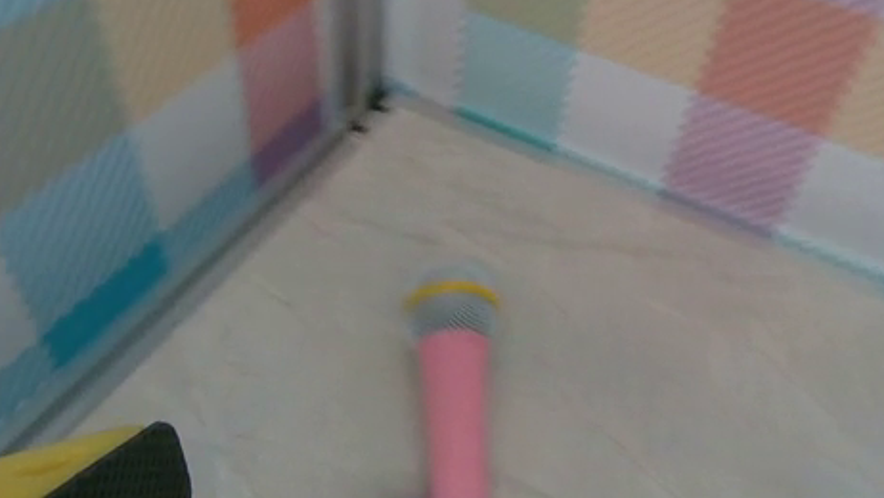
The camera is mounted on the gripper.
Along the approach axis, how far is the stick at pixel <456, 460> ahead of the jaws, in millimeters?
About 187 mm
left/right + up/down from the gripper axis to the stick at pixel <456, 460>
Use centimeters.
Left 4.2 cm, down 19.4 cm
